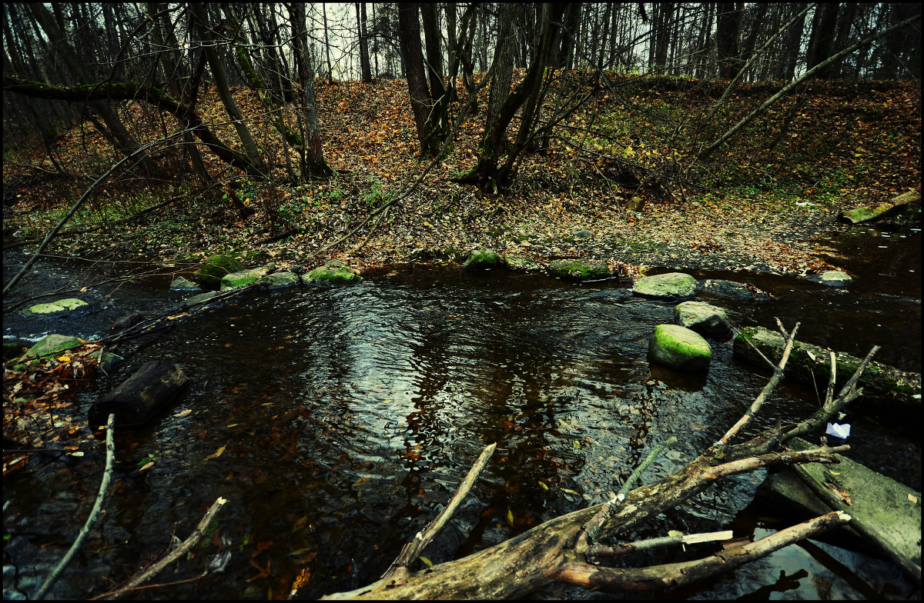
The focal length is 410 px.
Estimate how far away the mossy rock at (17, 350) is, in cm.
543.8
